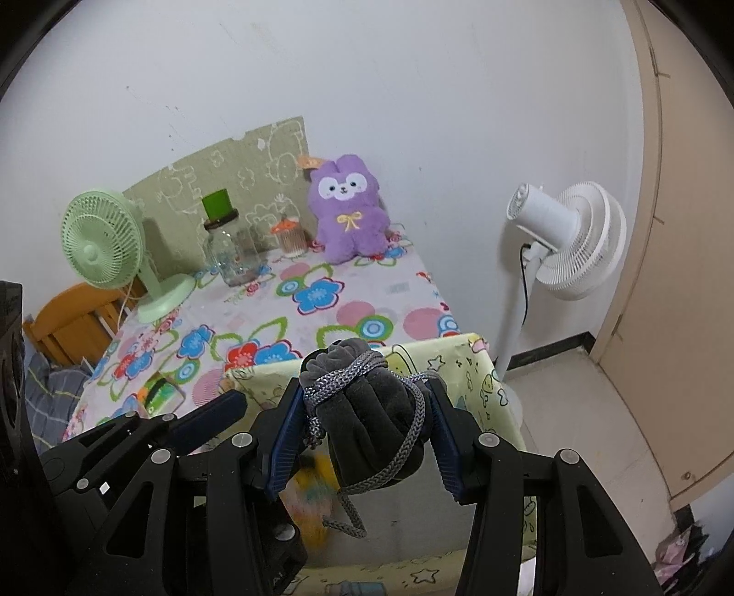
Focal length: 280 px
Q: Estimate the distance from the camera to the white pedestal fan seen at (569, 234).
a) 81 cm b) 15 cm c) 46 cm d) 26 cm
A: c
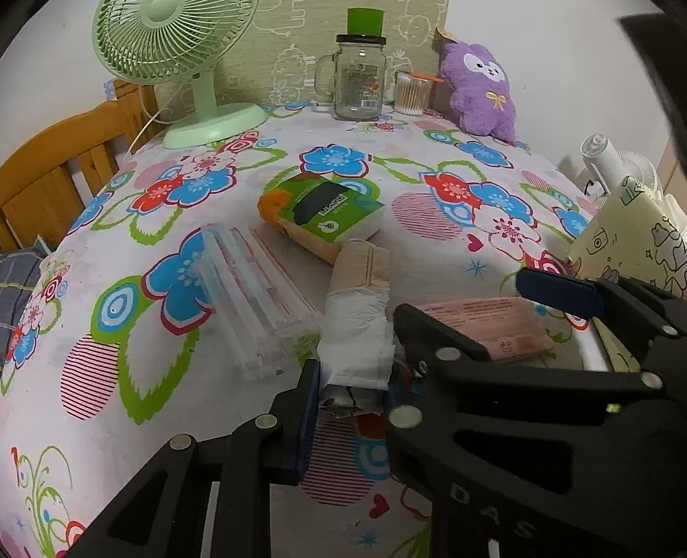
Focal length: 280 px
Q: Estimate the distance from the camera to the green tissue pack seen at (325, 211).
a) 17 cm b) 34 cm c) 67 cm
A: a
